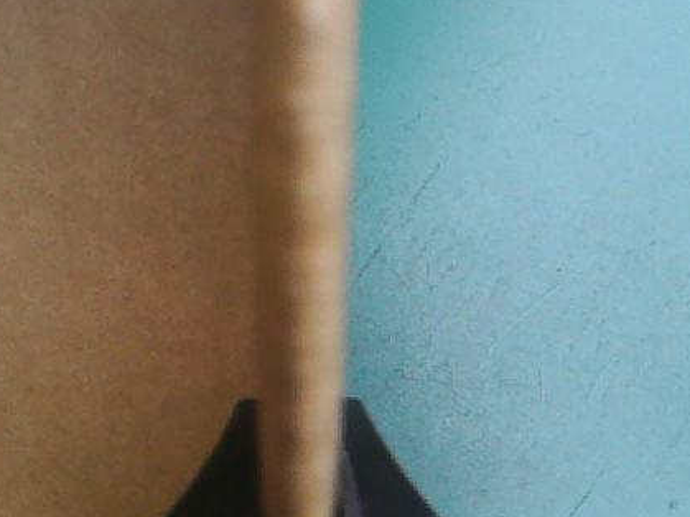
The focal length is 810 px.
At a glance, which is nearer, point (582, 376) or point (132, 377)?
point (132, 377)

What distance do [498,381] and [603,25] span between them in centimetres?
20.2

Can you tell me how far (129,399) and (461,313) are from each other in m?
0.258

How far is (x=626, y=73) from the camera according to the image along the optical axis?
44.1 cm

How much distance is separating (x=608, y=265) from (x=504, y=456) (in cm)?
10.8

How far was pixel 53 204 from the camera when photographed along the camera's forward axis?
6.14 inches

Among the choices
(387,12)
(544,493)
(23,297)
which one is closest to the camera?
(23,297)

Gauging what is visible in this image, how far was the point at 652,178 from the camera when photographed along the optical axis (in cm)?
42.4

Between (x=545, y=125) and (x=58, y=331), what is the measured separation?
326mm

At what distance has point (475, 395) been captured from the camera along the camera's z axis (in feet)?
1.295

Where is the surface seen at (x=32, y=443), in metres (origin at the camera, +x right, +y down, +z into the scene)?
(-0.067, 0.040, 0.171)

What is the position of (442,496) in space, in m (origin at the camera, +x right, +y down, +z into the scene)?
(0.044, 0.110, 0.382)

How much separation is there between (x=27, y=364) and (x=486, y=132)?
12.34 inches

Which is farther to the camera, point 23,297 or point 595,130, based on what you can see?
point 595,130

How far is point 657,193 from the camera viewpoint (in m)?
0.422

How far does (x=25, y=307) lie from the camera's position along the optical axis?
163 mm

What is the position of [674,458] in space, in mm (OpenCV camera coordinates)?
(149, 91, 386)

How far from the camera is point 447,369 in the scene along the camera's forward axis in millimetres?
398

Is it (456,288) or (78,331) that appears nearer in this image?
(78,331)

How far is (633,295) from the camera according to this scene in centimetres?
40.8

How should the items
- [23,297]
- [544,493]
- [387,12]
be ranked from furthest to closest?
1. [387,12]
2. [544,493]
3. [23,297]

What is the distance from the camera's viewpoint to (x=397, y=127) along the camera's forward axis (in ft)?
1.423

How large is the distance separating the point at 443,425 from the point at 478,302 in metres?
0.063
